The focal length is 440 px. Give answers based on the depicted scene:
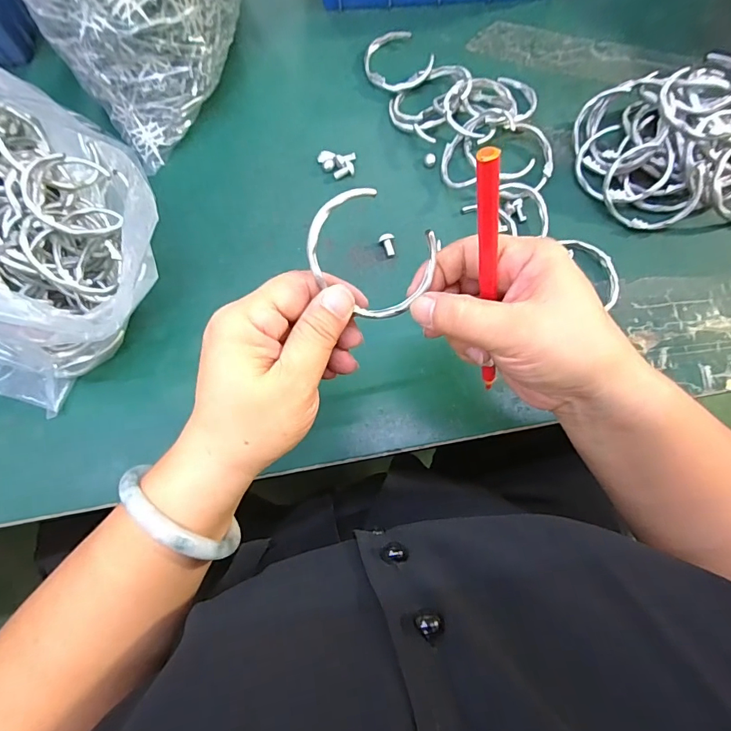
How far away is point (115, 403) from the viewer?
0.336 m

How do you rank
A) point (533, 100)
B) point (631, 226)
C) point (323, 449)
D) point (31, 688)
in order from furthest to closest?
point (533, 100), point (631, 226), point (323, 449), point (31, 688)

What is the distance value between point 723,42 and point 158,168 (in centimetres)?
50.8

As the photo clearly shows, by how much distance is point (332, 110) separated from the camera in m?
0.407

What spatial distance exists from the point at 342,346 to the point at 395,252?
0.505 feet

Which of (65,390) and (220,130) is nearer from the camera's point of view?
(65,390)

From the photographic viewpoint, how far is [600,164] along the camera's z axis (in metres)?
0.372

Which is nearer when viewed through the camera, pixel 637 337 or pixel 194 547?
pixel 194 547

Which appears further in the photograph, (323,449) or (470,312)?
(323,449)

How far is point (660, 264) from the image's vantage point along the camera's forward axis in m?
0.358

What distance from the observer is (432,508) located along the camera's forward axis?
32.3 centimetres

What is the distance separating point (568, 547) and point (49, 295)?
373mm

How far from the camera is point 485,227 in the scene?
197mm

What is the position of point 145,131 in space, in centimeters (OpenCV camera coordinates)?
(-18.9, -19.9, 38.4)

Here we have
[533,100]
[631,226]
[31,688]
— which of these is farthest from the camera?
[533,100]

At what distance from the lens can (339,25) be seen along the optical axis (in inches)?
17.07

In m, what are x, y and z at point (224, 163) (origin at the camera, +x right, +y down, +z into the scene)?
(-0.124, -0.177, 0.395)

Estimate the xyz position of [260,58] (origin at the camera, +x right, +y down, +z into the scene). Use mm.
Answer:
(-99, -287, 427)

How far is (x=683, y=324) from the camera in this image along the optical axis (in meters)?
0.342

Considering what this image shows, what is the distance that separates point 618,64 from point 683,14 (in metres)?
0.090

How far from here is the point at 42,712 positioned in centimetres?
19.3

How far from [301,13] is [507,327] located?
1.362ft

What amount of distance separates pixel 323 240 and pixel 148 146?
0.178 m
